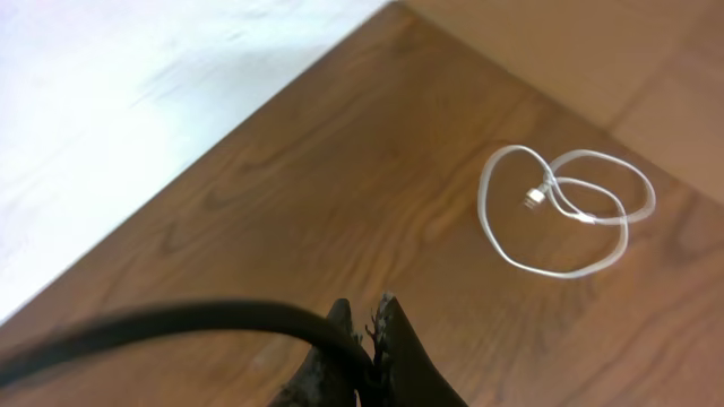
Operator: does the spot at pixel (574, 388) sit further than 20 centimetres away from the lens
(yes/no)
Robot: yes
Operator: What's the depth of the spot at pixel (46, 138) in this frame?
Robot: 41.5 centimetres
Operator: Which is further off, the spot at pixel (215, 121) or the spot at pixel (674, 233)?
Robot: the spot at pixel (215, 121)
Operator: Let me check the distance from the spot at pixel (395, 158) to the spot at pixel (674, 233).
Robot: 35.6 centimetres
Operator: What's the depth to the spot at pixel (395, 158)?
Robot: 53.6 centimetres
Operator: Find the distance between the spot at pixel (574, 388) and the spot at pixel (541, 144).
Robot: 30.6 centimetres
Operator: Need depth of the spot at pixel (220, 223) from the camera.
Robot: 54.4 centimetres
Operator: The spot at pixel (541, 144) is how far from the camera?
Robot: 50.8 centimetres
